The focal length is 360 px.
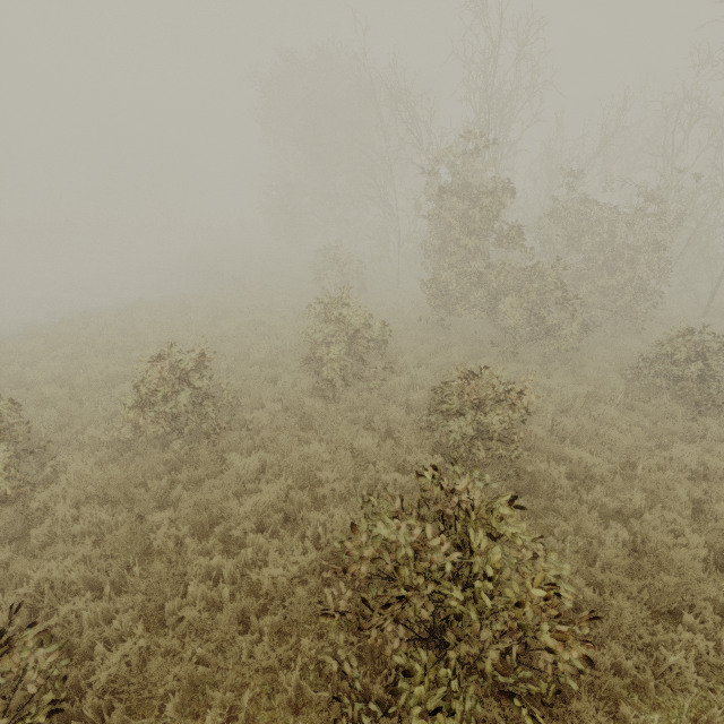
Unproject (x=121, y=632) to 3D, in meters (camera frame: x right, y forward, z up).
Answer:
(-2.82, 4.24, -3.18)

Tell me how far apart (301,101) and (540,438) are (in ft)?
93.0

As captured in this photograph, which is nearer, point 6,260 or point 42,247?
point 6,260

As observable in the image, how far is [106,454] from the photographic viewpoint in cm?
720

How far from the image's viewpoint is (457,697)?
2.54 meters

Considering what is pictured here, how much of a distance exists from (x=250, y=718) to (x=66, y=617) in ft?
9.16

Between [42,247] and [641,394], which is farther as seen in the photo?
[42,247]

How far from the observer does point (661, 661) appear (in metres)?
4.03

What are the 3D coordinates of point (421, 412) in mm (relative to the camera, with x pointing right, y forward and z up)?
(1277, 7785, -1083)

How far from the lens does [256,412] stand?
8016 mm

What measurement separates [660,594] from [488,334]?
29.7 ft

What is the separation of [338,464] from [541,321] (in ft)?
24.4

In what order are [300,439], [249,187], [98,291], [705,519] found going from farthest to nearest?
1. [249,187]
2. [98,291]
3. [300,439]
4. [705,519]

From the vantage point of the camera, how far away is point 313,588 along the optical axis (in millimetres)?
4746

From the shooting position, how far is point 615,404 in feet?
29.8

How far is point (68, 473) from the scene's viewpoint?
645 cm

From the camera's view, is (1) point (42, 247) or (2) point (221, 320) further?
(1) point (42, 247)

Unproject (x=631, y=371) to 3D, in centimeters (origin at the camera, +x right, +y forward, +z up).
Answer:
(731, 981, -26)

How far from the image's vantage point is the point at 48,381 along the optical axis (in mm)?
10047

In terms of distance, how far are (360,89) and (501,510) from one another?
29.7 m

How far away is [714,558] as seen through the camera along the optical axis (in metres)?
5.35

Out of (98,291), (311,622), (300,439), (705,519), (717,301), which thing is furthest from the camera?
(98,291)
